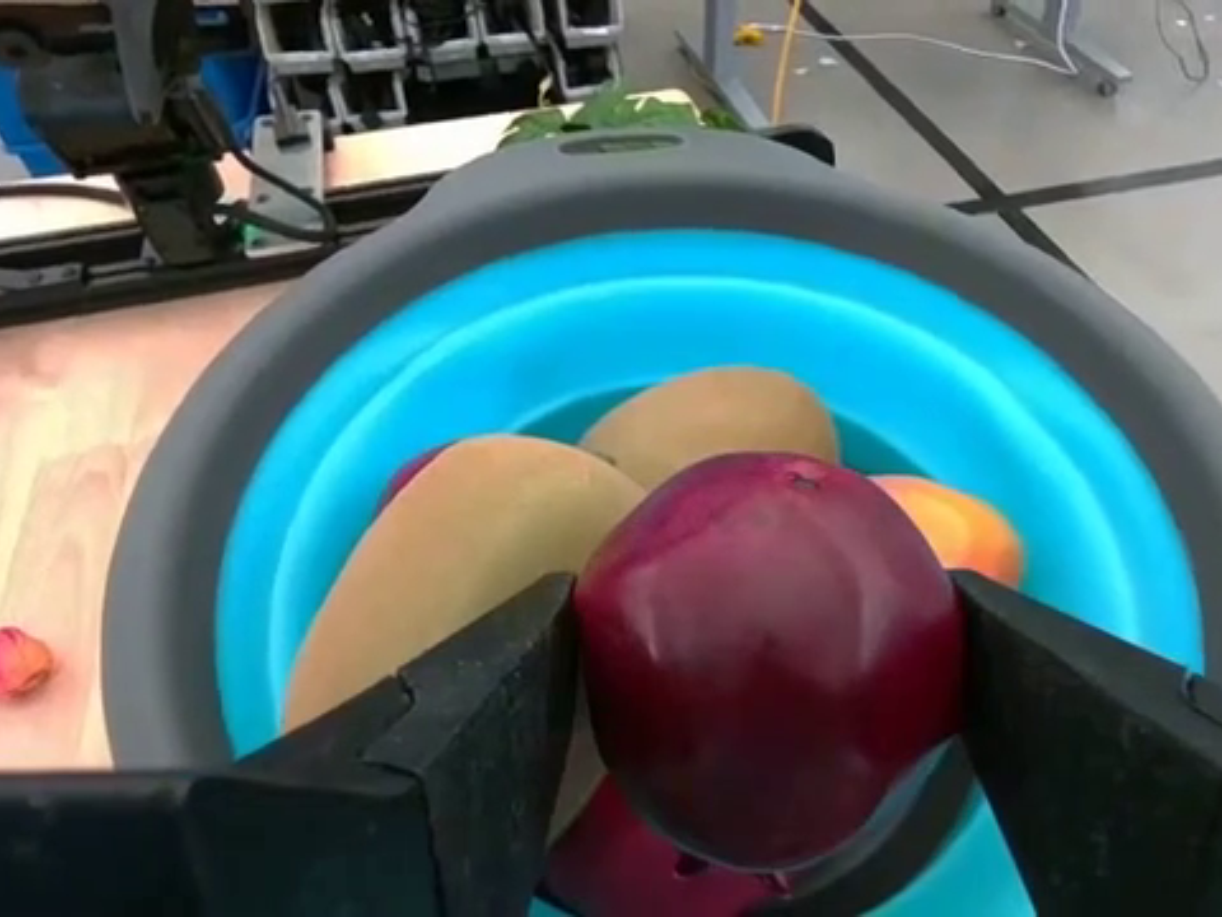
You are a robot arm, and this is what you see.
**Does the fruit at pixel (770, 620) have a width above 10 cm?
(A) Yes
(B) No**
B

**Left or right: which way does the brown kiwi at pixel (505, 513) travel to reach the fruit at pixel (770, 620) in this shot?
(A) left
(B) right**
B

